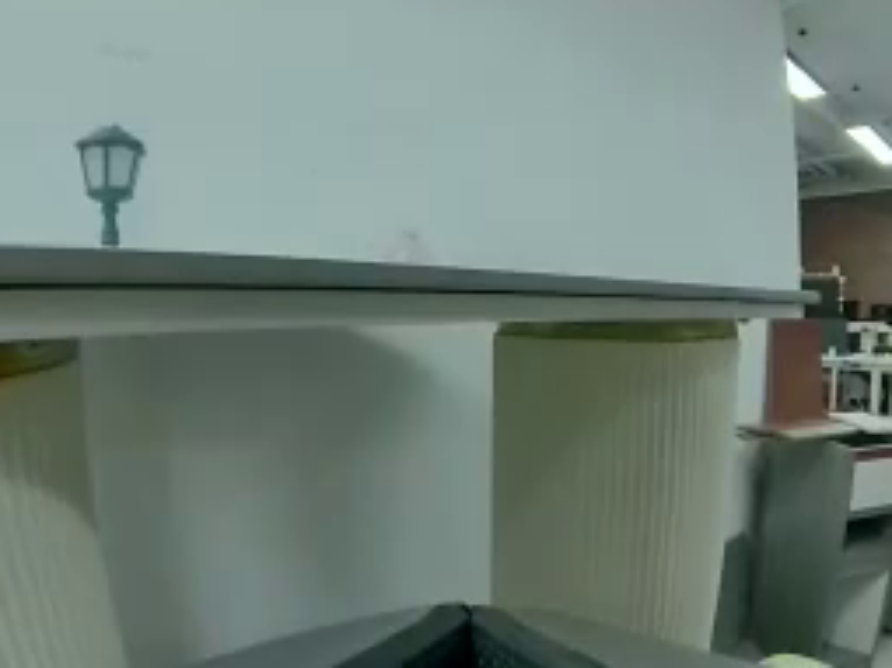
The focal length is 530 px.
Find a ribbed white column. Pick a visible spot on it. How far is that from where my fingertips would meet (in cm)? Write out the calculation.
Where the fingertips would meet: at (514, 585), depth ~ 11.0 cm
Ribbed white column: at (613, 424), depth ~ 47.9 cm
Ahead = object depth - fingertip depth = 47.9 - 11.0 = 36.9 cm
Right of the fingertips ~ 11.8 cm
Down from the fingertips ~ 2.3 cm
Distance = sqrt(ahead**2 + right**2 + down**2) = sqrt(36.9**2 + 11.8**2 + 2.3**2) = 38.8 cm
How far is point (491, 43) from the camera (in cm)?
84.9
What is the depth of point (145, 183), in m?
0.574
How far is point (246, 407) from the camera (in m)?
0.676
